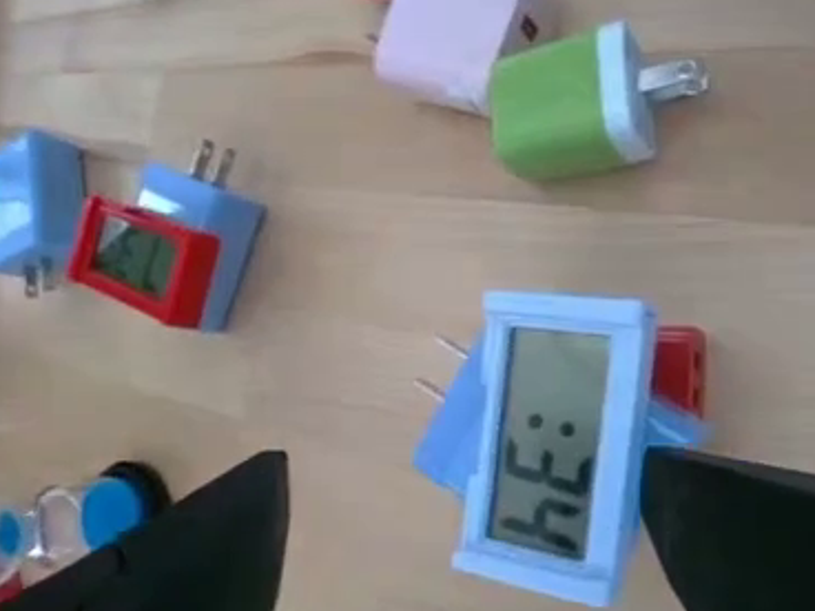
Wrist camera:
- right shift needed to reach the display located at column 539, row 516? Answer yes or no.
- yes
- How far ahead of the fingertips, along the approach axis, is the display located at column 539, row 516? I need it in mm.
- roughly 35 mm
